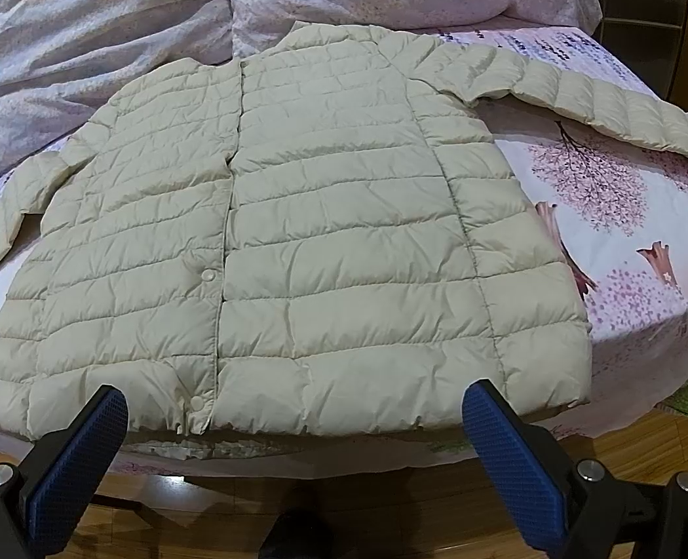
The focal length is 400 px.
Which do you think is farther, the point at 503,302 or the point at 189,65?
the point at 189,65

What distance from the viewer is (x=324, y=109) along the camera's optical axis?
16.16 inches

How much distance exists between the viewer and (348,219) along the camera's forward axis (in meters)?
0.304

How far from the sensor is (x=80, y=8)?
0.449 metres

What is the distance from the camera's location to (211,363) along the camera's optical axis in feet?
0.845

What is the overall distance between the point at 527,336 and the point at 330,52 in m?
0.451

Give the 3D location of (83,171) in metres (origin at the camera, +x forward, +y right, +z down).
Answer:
(0.437, -0.339, -0.143)

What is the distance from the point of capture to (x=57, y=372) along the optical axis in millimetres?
266

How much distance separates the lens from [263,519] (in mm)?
862

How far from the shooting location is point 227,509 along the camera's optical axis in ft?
2.897

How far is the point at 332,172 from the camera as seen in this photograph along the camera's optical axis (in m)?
0.336

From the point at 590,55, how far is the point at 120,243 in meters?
0.677

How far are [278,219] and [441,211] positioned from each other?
0.421 feet

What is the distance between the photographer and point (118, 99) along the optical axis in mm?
516

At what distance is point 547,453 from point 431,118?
1.147 ft

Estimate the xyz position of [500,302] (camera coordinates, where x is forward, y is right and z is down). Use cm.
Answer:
(25.5, 10.5, 1.5)

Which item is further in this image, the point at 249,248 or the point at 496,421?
the point at 249,248

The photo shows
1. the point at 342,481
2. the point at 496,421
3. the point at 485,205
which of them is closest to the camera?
the point at 496,421

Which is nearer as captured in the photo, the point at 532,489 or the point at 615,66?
the point at 532,489

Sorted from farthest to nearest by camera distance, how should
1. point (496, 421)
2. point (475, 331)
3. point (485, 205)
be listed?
point (485, 205) > point (475, 331) > point (496, 421)

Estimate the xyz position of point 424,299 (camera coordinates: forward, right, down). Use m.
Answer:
(0.264, 0.053, 0.013)

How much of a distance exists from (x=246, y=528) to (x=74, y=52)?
1102mm

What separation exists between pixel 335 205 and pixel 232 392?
6.36 inches
